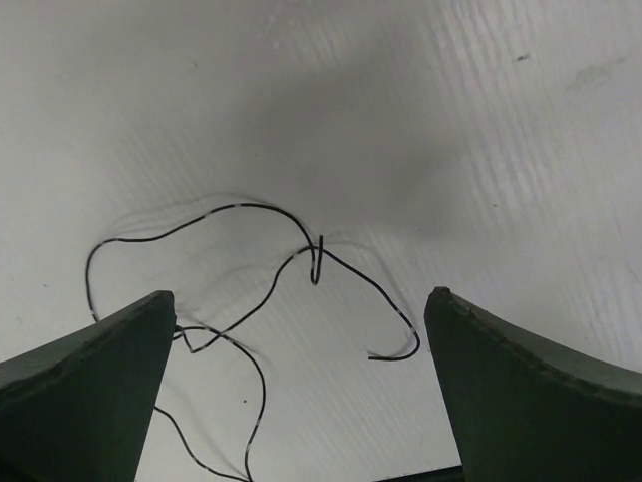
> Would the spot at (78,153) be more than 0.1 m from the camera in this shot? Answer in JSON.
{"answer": true}
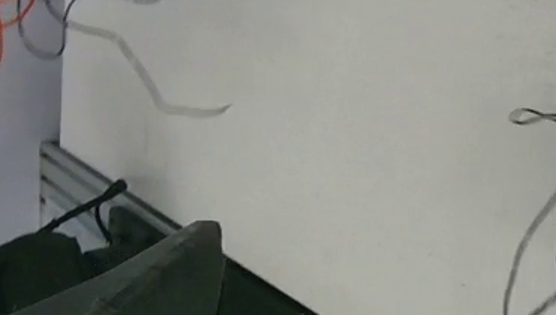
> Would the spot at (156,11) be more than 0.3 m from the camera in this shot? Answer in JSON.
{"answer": true}
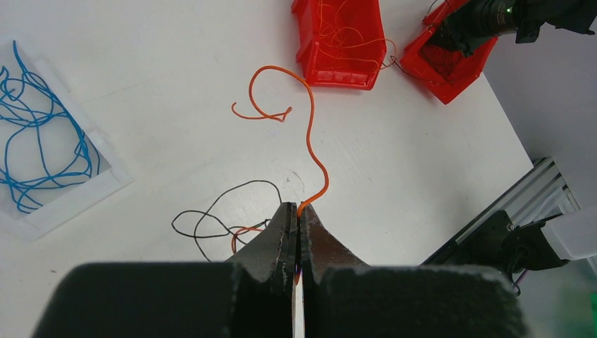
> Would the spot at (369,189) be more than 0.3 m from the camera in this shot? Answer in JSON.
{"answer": true}
